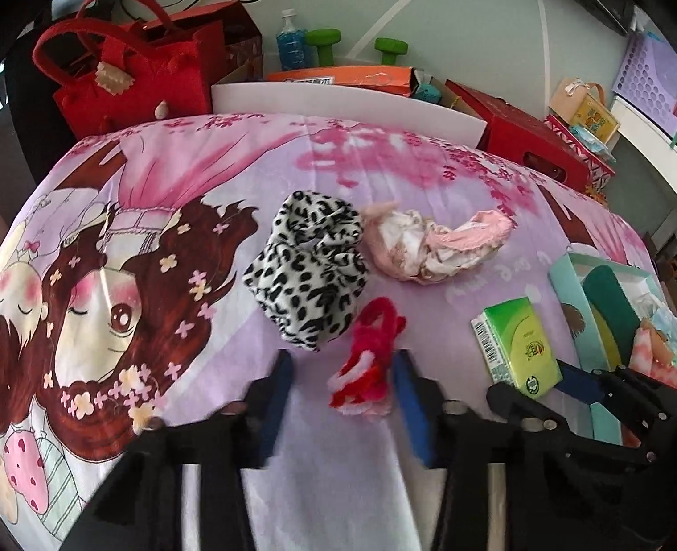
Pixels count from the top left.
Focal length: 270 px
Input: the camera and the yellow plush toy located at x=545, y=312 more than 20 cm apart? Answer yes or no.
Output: I can't tell, because I don't see any yellow plush toy.
